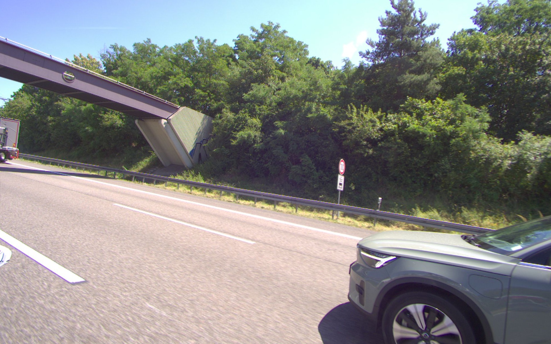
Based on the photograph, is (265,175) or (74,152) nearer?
(265,175)

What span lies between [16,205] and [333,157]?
658 inches

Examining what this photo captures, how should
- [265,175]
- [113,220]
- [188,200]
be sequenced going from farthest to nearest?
1. [265,175]
2. [188,200]
3. [113,220]

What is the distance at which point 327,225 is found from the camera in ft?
37.8

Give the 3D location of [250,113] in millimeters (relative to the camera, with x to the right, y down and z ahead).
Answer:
(-2216, -5439, 24348)

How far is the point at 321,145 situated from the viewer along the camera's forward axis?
19.4 m

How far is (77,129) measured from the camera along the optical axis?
35.1 m

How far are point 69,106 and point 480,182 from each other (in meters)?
42.6

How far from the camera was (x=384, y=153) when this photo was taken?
1706 cm

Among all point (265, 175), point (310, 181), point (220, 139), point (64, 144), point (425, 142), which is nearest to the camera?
point (425, 142)

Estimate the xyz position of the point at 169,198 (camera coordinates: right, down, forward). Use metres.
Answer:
(-5.45, 0.91, 14.44)

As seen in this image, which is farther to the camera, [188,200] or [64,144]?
[64,144]

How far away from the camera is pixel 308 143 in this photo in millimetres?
20354

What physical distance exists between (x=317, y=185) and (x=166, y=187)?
34.7ft

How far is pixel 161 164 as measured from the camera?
28253 mm

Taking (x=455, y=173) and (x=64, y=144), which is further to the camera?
(x=64, y=144)

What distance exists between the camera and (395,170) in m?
17.1

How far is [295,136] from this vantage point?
65.8 feet

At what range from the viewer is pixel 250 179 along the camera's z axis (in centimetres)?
2201

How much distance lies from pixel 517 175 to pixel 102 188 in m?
20.7

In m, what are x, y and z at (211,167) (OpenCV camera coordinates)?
(-5.45, -1.00, 23.67)

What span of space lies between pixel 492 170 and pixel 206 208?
1516 centimetres

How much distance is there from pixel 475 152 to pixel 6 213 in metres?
18.4
